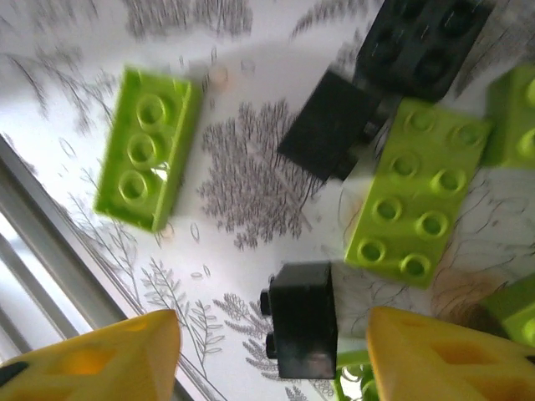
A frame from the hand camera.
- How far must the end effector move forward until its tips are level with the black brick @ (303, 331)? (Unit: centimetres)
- Roughly 0.9 cm
